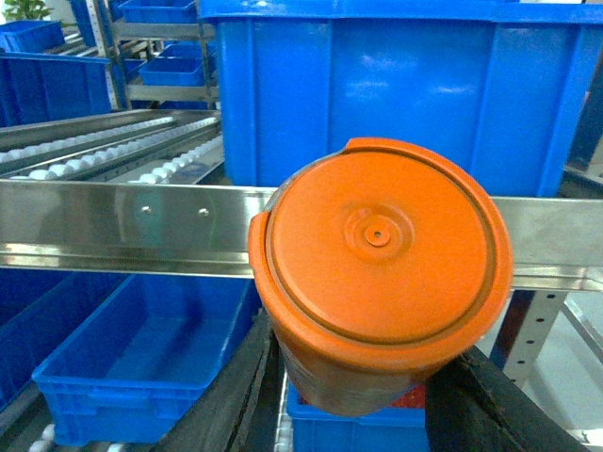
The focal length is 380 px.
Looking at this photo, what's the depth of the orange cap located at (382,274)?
I'd say 2.4 inches.
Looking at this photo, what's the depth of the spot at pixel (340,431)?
I'd say 25.2 inches.
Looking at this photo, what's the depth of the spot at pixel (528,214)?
I'd say 13.2 inches.
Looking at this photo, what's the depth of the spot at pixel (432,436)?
I'd say 3.2 inches.
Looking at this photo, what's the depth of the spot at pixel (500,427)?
I'd say 2.6 inches.
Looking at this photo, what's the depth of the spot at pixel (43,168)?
I'd say 27.6 inches.
